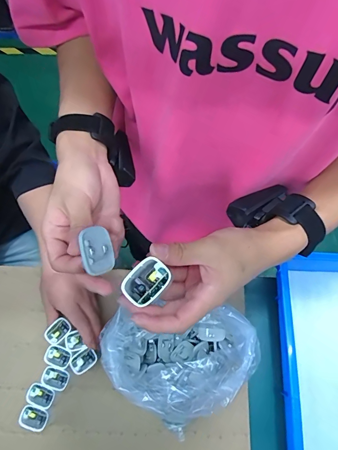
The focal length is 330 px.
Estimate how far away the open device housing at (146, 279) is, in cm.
28.5
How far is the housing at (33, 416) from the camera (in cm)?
50.3
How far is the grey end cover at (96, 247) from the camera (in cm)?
27.8
